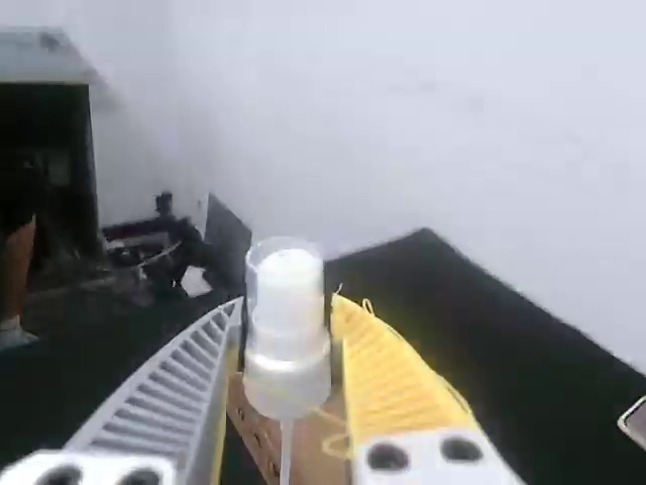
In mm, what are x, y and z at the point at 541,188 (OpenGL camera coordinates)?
(348, 71, -695)

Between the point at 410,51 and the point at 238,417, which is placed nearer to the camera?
the point at 238,417

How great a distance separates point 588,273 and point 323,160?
630mm

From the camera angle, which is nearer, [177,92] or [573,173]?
[573,173]

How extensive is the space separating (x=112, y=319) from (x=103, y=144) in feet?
4.769

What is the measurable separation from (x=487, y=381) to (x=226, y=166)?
116.3 centimetres

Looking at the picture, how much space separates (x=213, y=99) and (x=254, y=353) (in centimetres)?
149.5

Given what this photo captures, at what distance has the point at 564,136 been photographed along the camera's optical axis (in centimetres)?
65.7

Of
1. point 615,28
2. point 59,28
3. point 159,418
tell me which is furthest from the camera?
point 59,28

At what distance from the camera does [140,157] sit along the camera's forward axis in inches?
73.47

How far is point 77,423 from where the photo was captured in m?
0.425

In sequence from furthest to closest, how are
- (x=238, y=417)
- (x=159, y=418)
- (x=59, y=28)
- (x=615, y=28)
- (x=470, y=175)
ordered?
(x=59, y=28) > (x=470, y=175) > (x=615, y=28) > (x=238, y=417) > (x=159, y=418)

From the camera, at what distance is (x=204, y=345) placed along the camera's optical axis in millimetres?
104

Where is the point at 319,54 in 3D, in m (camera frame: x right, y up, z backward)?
(0.020, 0.415, -1.050)

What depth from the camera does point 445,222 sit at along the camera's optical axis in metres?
0.848

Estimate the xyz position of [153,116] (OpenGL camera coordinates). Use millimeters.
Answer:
(-612, 463, -1793)

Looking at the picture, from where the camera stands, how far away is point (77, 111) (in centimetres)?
166.4

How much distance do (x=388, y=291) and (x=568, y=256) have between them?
0.268 metres

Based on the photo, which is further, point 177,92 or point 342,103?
point 177,92

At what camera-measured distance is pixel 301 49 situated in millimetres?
1102

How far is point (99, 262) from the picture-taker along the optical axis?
6.041ft

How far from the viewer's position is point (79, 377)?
1.533ft

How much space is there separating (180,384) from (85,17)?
182.8 cm
